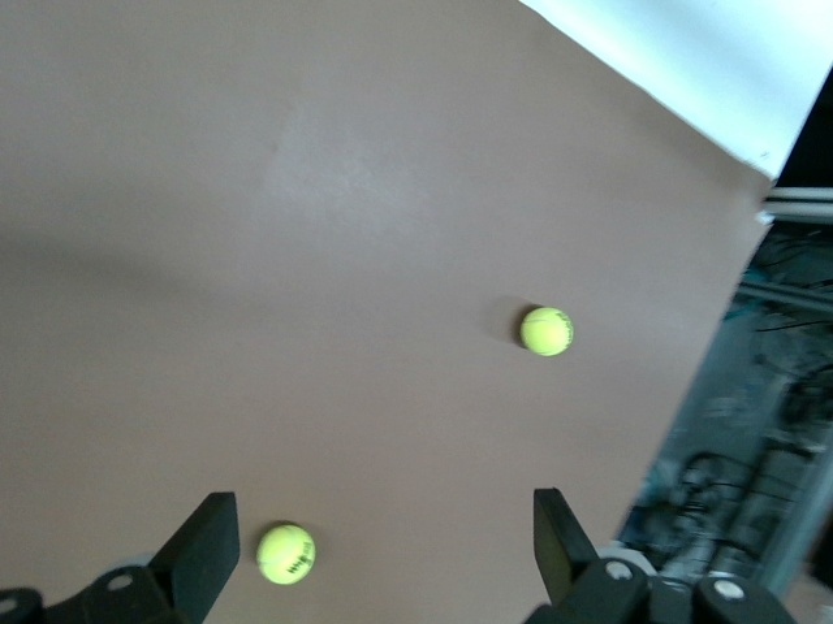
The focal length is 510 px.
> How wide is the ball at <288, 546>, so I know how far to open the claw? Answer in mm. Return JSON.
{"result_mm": 72}
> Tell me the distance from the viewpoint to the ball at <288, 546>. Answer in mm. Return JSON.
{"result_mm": 630}
